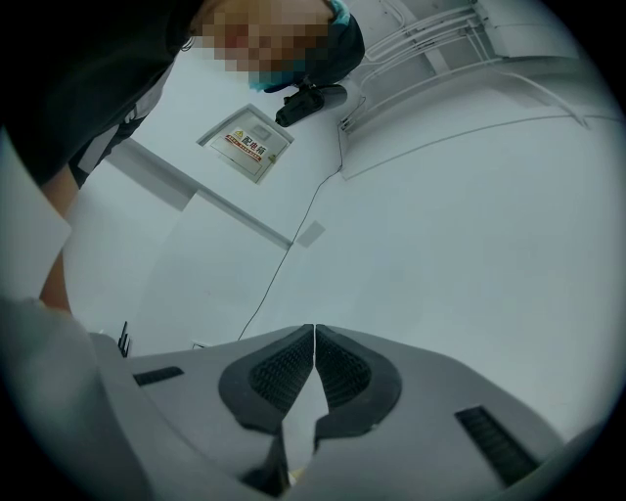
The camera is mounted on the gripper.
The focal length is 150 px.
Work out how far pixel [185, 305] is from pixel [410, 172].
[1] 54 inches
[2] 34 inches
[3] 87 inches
[1]
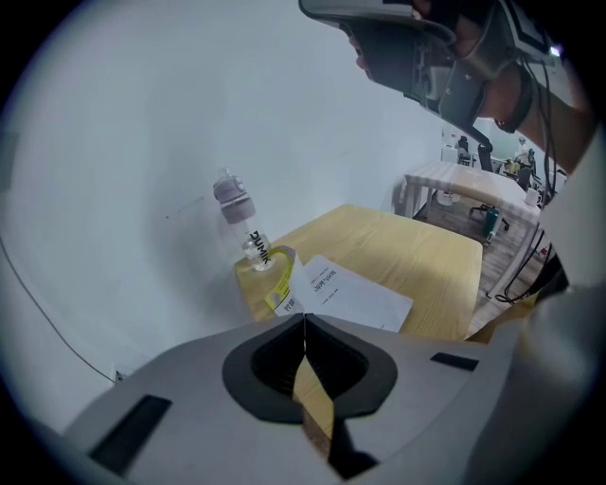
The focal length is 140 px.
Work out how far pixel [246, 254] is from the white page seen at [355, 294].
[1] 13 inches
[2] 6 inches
[1]
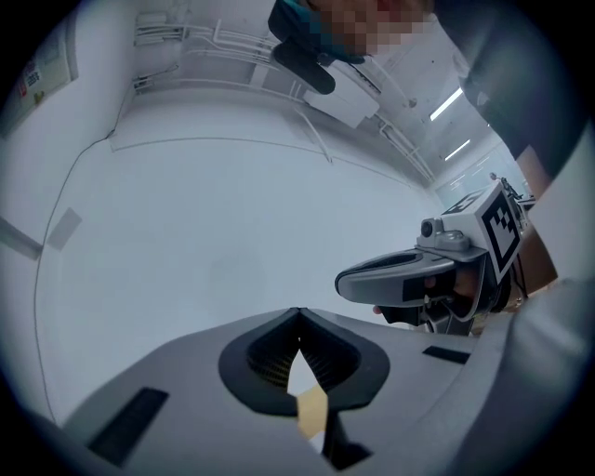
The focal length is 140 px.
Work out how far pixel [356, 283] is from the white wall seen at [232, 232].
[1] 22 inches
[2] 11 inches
[1]
